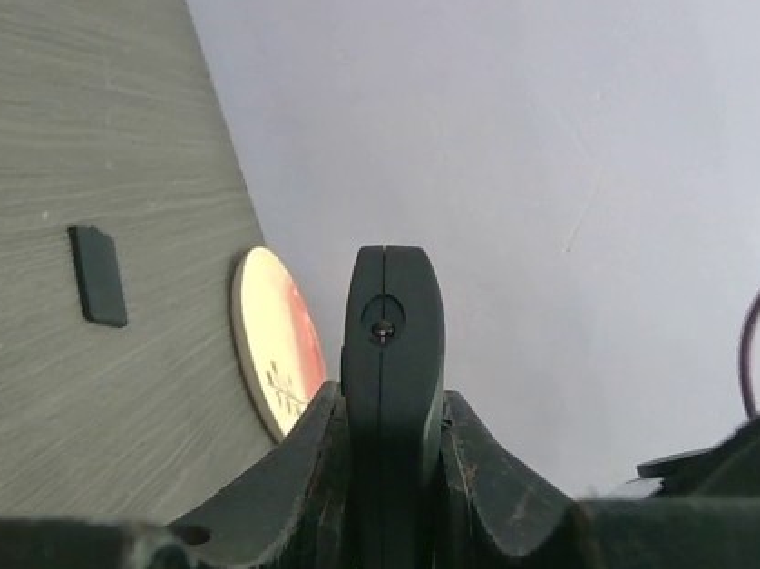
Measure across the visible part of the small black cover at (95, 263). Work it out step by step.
True size ≈ 6.1 cm
Edges: (89, 225), (107, 325)
Size in pixels = √((107 − 89)² + (325 − 225)²) = 102 px
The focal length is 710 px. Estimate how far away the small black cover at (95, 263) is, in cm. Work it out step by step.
Depth = focal length × true size ÷ size in pixels = 710 × 6.1 ÷ 102 = 42.5 cm
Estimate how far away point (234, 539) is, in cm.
7.1
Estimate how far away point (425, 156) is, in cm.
76.5
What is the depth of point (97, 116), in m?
0.468
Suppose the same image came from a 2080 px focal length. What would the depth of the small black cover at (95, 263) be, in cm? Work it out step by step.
Depth = focal length × true size ÷ size in pixels = 2080 × 6.1 ÷ 102 = 124.4 cm
